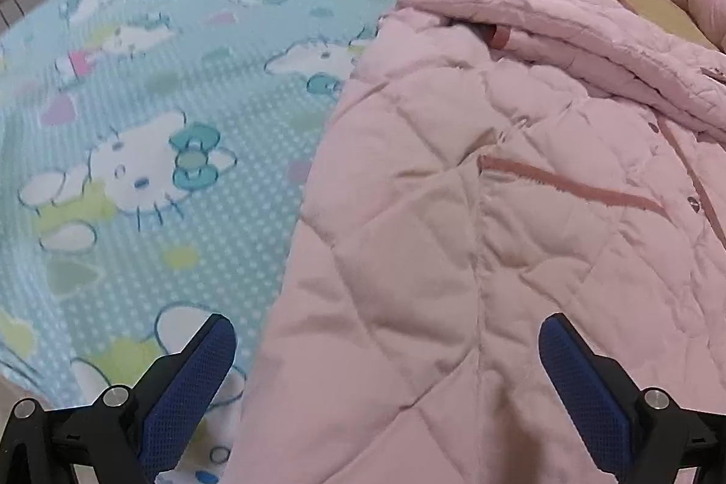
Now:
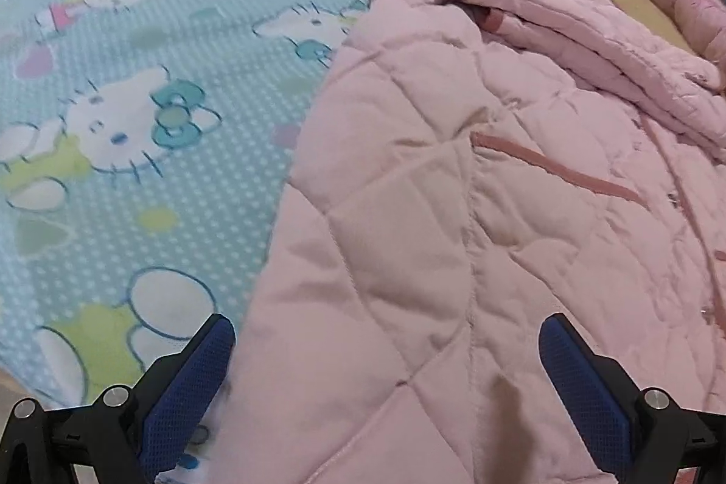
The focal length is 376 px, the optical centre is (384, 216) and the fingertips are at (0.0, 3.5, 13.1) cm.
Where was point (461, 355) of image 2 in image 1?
[467, 378]
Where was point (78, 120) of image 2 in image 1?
[102, 165]
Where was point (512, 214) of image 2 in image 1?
[520, 235]
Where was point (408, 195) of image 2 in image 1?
[413, 225]
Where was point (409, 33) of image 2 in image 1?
[413, 61]
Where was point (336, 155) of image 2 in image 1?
[343, 190]
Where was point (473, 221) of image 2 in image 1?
[482, 245]
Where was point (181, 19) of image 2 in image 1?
[194, 62]
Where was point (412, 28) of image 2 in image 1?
[416, 55]
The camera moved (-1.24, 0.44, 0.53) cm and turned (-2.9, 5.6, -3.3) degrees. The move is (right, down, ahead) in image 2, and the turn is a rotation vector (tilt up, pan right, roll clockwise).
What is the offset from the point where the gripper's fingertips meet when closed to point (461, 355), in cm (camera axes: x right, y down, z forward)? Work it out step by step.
Match in image 1: (467, 378)
Lens distortion: noticeable, but triangulation still works here
Corrected for the turn = (467, 378) rotated by (2.9, -5.6, 3.3) degrees = (419, 357)
Disparity in x = 419 - 461 = -42 px
Pixels from centre = 419 - 384 = 35 px
Depth = (focal length * move right - pixels from centre * move ahead) / disparity = (376 * (-1.24) - 35 * 0.53) / (-42) = (-466.24 - 18.55) / (-42) = -484.79 / (-42) = 11.5 cm
Right of the camera: about 2.5 cm
Down from the camera: about 4.5 cm
Offset = (right, down, depth) - fingertips = (2.5, 4.5, 11.5) - (0.0, 3.5, 13.1) = (2.5, 1.0, -1.6) cm
Between the fingers? maybe
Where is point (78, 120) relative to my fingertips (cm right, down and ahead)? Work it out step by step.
Match in image 1: (102, 165)
Lens distortion: too large to triangulate
Estimated depth: about 14.7 cm
Right of the camera: about -16.5 cm
Down from the camera: about -5.2 cm
Offset = (right, down, depth) - fingertips = (-16.5, -5.2, 14.7) - (0.0, 3.5, 13.1) = (-16.5, -8.7, 1.6) cm
Between the fingers? no
